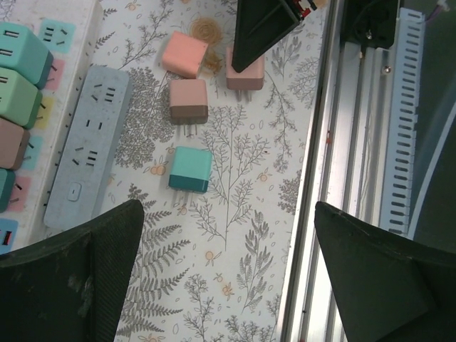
To line up with the grey socket strip at (85, 142), the gripper must shift left.
Moving straight along its axis, the tool tip reaches the level of the grey socket strip at (85, 142) after 12.1 cm.
